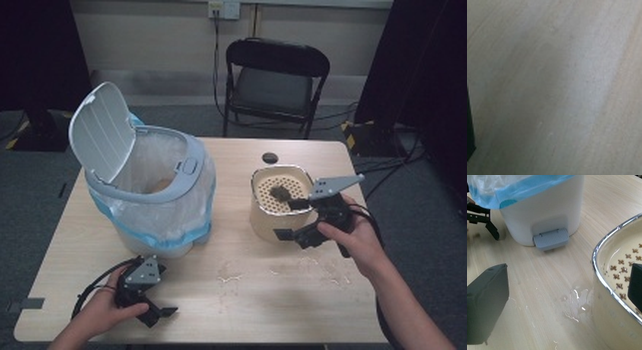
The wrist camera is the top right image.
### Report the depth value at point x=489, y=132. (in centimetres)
About 10.0 centimetres.

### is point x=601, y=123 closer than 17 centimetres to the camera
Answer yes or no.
Yes.

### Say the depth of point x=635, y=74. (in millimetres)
About 105 millimetres.

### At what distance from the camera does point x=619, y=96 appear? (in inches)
About 4.0 inches.

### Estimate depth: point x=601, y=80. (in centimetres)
About 10.5 centimetres.

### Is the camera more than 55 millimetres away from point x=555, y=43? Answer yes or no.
Yes.

